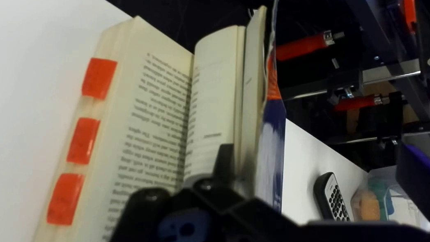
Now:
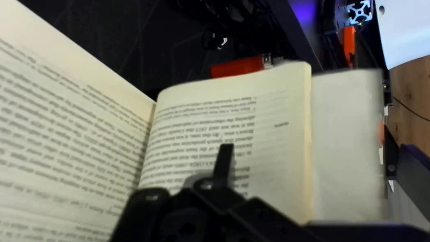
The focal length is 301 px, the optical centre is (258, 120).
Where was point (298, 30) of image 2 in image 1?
[368, 12]
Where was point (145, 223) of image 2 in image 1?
on the gripper
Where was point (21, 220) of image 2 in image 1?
hidden
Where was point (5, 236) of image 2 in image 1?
hidden
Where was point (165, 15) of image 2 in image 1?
out of view
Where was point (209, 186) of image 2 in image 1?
on the gripper
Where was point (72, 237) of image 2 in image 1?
hidden
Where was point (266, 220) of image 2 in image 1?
on the gripper
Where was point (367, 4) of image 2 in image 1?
out of view
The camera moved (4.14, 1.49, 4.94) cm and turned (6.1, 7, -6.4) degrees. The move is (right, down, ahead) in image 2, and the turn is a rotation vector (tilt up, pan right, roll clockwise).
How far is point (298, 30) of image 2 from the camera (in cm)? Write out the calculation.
Same point in image 1: (368, 12)
Lens distortion: small
With the camera's turn undone = (368, 12) rotated by (-6.1, -7, 6.4) degrees = (334, 60)
Disparity in x = 334 - 298 = 36 px
Pixels from centre = 334 - 258 = 76 px
Depth = (focal length * move right - pixels from centre * move ahead) / disparity = (301 * 4.14 - 76 * 4.94) / 36 = (1246.14 - 375.44) / 36 = 870.7 / 36 = 24.2 cm
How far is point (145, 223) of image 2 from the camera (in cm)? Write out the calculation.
Same point in image 1: it moves with the camera, so can't triangulate
Depth by eye: about 9.3 cm
